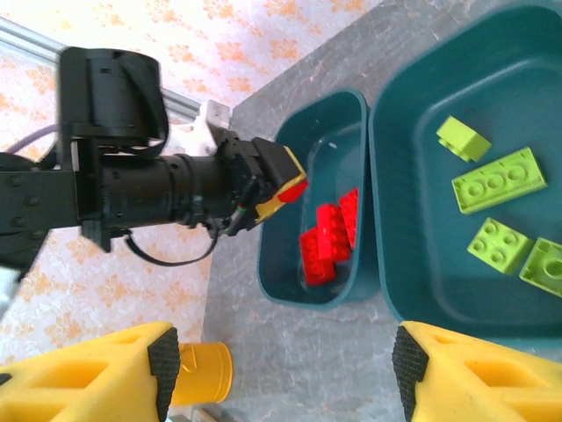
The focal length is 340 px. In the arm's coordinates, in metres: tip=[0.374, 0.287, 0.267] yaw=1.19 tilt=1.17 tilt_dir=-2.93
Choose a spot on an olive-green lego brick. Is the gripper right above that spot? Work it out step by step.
Olive-green lego brick: pixel (514, 176)
Spot straight below the gripper: (537, 347)
Gap right in the image ~ 0.001 m
Gap up in the image ~ 0.129 m
Image right, in the arm's axes = (cos(yaw), sin(yaw)) = (cos(1.19), sin(1.19)) = (0.372, 0.928)
Image up, in the arm's axes = (-sin(yaw), cos(yaw)) = (-0.928, 0.372)
Move = gap right * image right + gap up * image up = 0.001 * (0.372, 0.928) + 0.129 * (-0.928, 0.372) = (-0.119, 0.049) m
Target = tip + move = (0.374, 0.287) + (-0.119, 0.049) = (0.255, 0.336) m
Length of the move = sqrt((-0.119)**2 + 0.049**2) = 0.129 m
Lined up (within 0.02 m)? 0.129 >= 0.02, so no
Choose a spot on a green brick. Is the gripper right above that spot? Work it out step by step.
Green brick: pixel (457, 136)
Spot straight below the gripper: (537, 347)
Gap right in the image ~ -0.024 m
Gap up in the image ~ 0.170 m
Image right, in the arm's axes = (cos(yaw), sin(yaw)) = (cos(1.19), sin(1.19)) = (0.372, 0.928)
Image up, in the arm's axes = (-sin(yaw), cos(yaw)) = (-0.928, 0.372)
Move = gap right * image right + gap up * image up = -0.024 * (0.372, 0.928) + 0.170 * (-0.928, 0.372) = (-0.167, 0.041) m
Target = tip + move = (0.374, 0.287) + (-0.167, 0.041) = (0.207, 0.328) m
Length of the move = sqrt((-0.167)**2 + 0.041**2) = 0.172 m
Lined up (within 0.02 m)? 0.172 >= 0.02, so no
